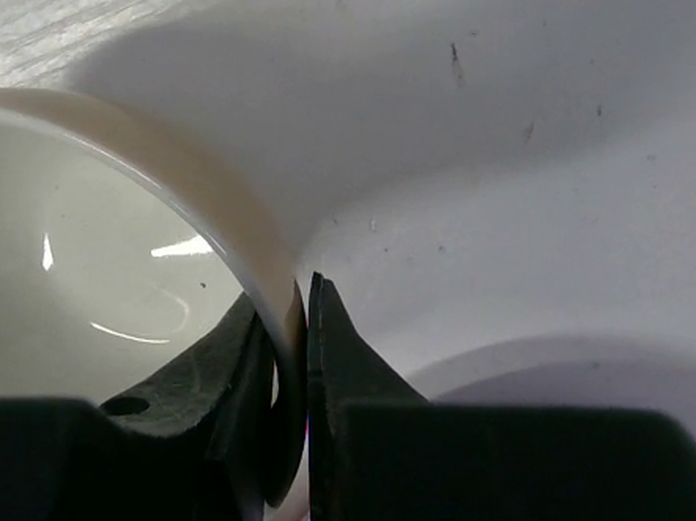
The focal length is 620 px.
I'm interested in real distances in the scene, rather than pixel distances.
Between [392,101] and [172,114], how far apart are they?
6.2cm

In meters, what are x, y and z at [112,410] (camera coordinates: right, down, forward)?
(-0.028, 0.018, 0.074)

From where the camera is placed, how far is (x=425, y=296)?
200 mm

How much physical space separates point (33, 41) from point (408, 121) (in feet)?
0.348

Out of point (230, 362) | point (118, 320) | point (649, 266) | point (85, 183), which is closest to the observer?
point (230, 362)

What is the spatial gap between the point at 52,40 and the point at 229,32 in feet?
0.159

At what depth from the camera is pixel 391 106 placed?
0.172 meters

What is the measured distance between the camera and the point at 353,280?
0.196m

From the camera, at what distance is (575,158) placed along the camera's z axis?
0.181m

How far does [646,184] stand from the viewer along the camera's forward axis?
0.185m

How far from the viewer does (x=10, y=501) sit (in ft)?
0.101

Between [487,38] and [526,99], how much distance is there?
0.82 inches

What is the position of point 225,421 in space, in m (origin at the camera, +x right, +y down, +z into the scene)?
(-0.014, 0.018, 0.070)

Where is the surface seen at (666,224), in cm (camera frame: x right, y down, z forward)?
(9.6, -1.1, 19.1)

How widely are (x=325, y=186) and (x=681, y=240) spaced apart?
11.0 centimetres

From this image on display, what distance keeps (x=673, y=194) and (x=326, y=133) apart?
105 mm

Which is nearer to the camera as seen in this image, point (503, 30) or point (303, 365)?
point (303, 365)

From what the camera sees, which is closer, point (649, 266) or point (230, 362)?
point (230, 362)

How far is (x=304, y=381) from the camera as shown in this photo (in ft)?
0.286

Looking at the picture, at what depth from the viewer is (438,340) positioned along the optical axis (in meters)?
0.207

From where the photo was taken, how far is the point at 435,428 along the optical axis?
0.112 feet

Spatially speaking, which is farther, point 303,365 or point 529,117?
point 529,117

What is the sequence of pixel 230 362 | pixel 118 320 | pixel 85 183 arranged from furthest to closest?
pixel 118 320, pixel 85 183, pixel 230 362
